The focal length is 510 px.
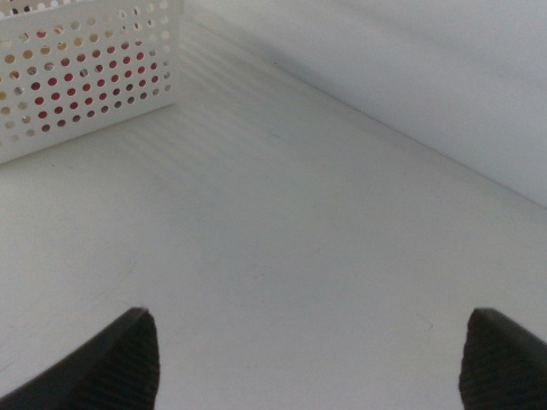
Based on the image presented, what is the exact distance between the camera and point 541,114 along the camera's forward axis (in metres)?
0.491

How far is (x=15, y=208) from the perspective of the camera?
47.3cm

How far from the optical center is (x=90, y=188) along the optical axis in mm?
499

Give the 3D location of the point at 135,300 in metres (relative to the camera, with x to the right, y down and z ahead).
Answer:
(-0.109, 0.075, 0.409)

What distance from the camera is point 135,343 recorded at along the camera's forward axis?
0.102m

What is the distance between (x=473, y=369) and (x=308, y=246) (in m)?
0.349

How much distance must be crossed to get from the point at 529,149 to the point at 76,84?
45.0 cm

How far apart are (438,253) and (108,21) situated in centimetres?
37.0

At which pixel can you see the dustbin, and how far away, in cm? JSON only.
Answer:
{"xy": [57, 79], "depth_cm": 48.6}

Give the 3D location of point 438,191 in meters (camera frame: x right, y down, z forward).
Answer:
(0.169, -0.013, 0.526)

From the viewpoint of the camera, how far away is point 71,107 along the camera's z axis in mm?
523

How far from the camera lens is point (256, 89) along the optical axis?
2.158ft

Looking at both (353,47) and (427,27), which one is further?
(353,47)

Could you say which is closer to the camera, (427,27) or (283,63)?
(427,27)

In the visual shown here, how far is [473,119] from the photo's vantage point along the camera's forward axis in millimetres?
543

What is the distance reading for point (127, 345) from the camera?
0.098m

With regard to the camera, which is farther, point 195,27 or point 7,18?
point 195,27

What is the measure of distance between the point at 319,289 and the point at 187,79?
36.7cm
